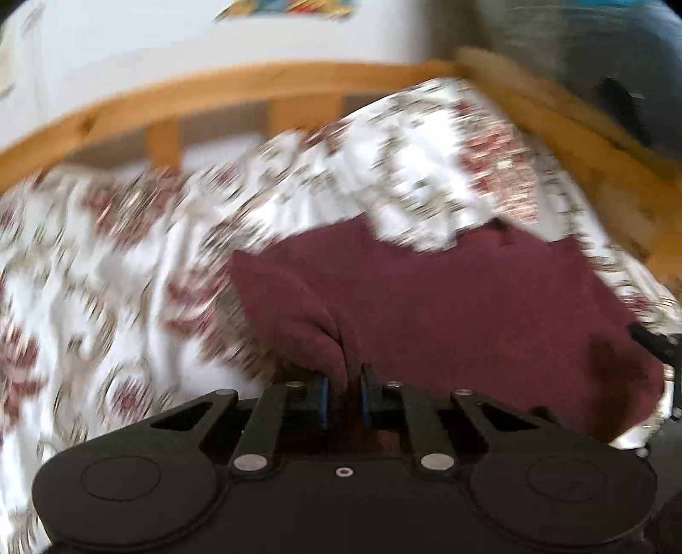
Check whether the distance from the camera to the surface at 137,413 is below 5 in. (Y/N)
N

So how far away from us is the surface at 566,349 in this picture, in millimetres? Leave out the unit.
229

